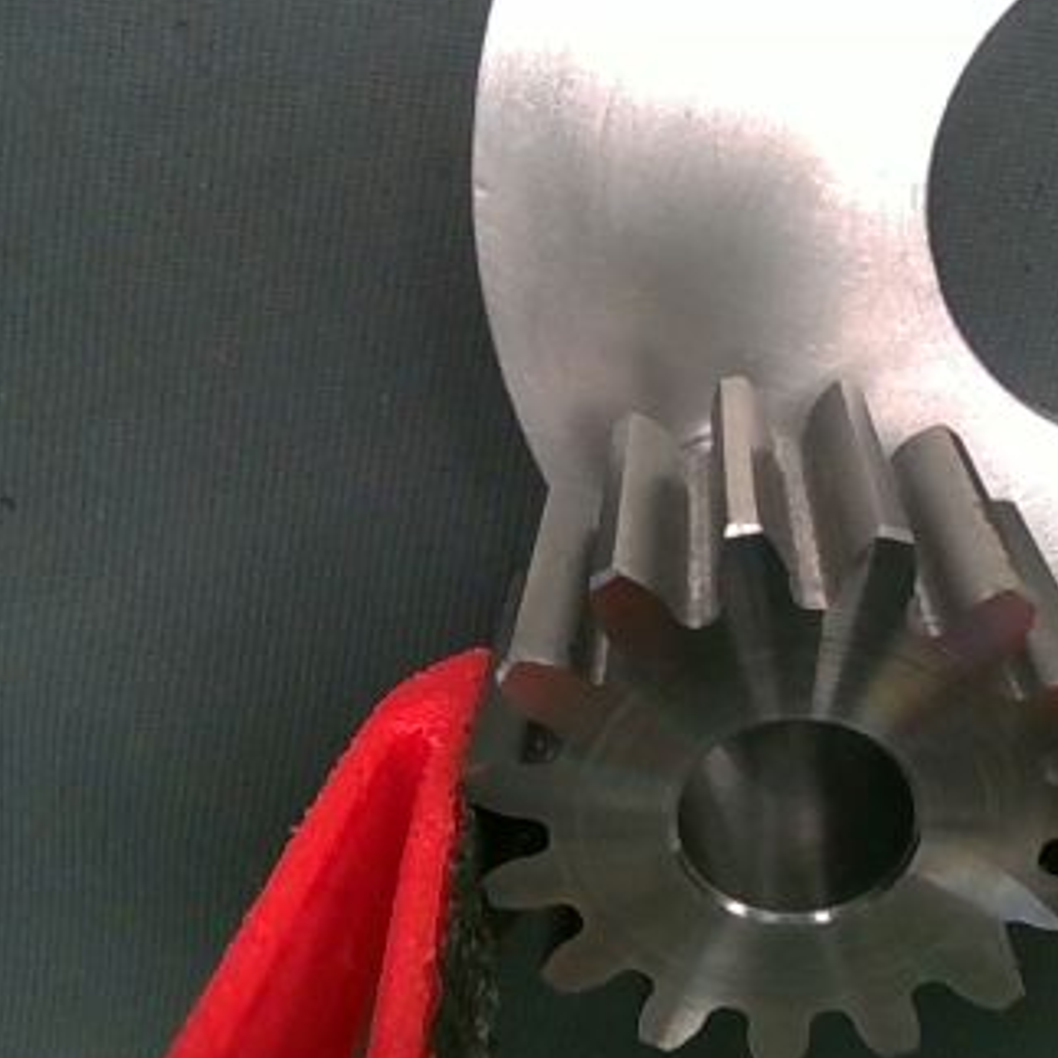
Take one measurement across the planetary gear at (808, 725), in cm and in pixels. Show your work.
True size ≈ 3.9 cm
Edge pixels: (739, 1011), (877, 441)
Size in the image = √((877 - 739)² + (1011 - 441)²) = 586 px
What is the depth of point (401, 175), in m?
0.126
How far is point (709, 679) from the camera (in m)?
0.076
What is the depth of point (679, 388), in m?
0.123
